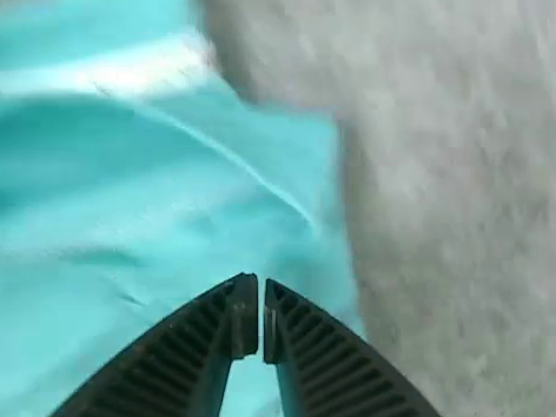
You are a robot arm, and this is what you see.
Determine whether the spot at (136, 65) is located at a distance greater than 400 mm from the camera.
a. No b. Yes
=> a
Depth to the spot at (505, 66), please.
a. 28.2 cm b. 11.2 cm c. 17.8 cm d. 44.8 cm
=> c
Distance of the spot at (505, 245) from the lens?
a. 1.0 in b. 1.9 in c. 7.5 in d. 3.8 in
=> c
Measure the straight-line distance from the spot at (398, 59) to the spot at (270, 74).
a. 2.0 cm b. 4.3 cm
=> b
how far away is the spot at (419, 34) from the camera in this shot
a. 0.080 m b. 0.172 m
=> b
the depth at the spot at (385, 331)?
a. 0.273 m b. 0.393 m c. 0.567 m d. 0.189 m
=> d
